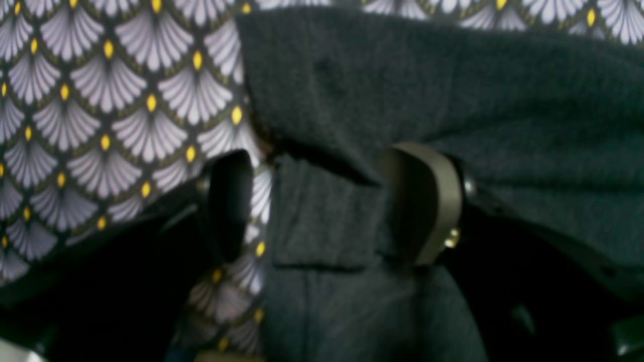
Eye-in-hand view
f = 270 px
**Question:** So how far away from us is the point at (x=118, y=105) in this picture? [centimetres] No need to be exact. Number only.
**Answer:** 11

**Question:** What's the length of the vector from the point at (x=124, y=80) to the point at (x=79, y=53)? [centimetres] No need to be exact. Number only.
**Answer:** 2

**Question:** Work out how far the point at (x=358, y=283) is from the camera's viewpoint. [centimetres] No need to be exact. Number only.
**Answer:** 11

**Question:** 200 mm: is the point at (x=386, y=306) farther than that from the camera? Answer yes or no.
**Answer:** no

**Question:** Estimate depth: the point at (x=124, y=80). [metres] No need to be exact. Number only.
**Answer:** 0.11

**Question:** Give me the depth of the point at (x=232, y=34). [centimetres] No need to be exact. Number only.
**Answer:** 10

